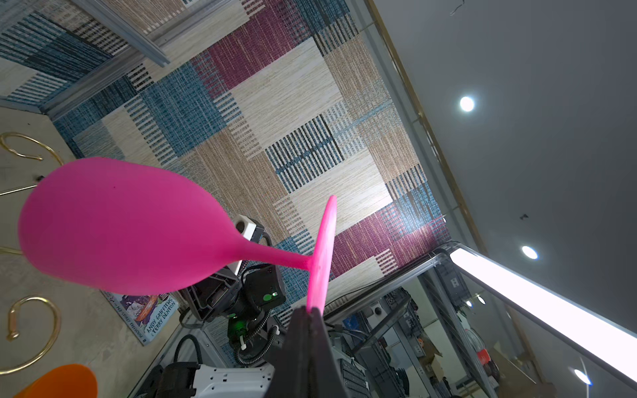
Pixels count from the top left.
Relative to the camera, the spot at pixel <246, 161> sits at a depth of 28.9 inches.
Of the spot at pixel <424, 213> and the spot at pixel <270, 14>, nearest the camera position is the spot at pixel <270, 14>.
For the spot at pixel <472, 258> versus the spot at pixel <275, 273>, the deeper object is the spot at pixel <472, 258>.
